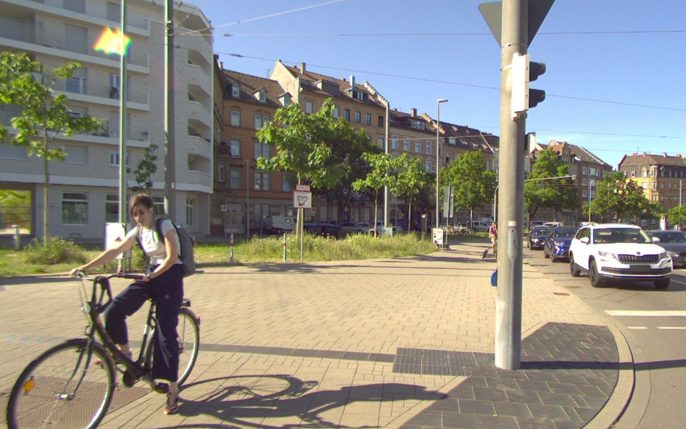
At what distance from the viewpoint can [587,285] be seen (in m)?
12.1

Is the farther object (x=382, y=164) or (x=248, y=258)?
(x=382, y=164)

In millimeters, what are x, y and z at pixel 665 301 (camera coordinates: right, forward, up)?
(6612, 9087, -1714)

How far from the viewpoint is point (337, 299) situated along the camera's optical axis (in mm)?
8675

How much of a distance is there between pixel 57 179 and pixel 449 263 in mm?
30135

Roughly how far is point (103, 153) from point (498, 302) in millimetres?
35047

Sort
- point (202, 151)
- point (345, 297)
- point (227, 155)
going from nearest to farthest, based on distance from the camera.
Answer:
point (345, 297) < point (202, 151) < point (227, 155)

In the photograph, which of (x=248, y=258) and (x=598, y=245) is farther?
(x=248, y=258)

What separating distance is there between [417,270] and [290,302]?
650cm

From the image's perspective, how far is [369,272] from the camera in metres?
13.0

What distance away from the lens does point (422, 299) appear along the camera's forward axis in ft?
28.9

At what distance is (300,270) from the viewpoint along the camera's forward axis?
43.6 ft

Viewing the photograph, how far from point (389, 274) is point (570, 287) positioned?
4619 millimetres

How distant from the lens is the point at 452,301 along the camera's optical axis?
8.60 meters

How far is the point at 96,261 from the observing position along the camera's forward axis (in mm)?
3751

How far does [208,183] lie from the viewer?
43.3 meters

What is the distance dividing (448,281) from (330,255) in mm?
6946

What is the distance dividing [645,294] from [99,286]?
10786 mm

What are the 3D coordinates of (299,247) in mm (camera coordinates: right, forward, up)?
(-1729, 19078, -1273)

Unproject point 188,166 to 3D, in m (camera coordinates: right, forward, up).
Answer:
(-13.43, 42.55, 4.01)

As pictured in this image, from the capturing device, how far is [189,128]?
42.7m

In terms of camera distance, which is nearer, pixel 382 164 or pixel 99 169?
pixel 382 164

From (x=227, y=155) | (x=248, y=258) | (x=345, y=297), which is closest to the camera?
(x=345, y=297)
